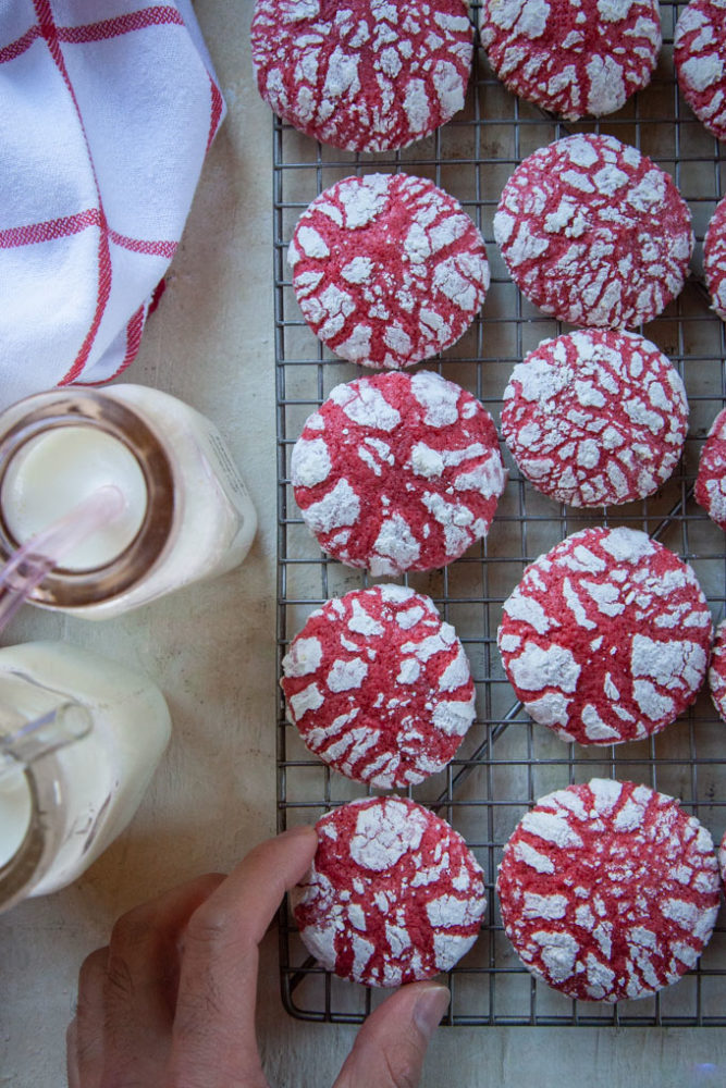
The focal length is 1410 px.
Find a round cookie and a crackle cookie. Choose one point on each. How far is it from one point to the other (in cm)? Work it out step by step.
Round cookie: at (606, 638), depth ≈ 39.6 cm
Crackle cookie: at (608, 891), depth ≈ 39.4 cm
Difference across the image ≈ 7.1 cm
Depth difference = 39.6 - 39.4 = 0.2 cm
Straight-line distance = √(difference across the image² + depth difference²) = √(7.1² + 0.2²) = 7.1 cm
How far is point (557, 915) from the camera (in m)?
0.39
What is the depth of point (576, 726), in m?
0.40
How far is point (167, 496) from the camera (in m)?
0.33
